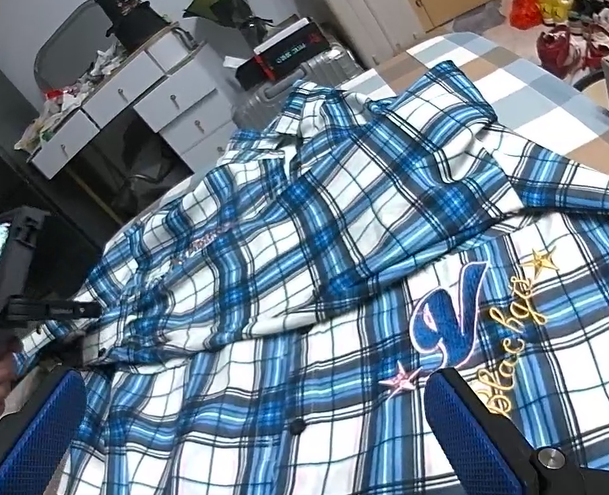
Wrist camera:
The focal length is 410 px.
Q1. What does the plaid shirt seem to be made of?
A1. It seems to be made of soft woven fabric, perhaps cotton.

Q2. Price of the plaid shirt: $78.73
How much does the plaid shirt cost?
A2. $78.73

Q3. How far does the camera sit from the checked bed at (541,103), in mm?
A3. 328

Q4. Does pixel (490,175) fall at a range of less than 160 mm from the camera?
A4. no

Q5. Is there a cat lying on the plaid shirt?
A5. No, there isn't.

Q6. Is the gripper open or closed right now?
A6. It's open.

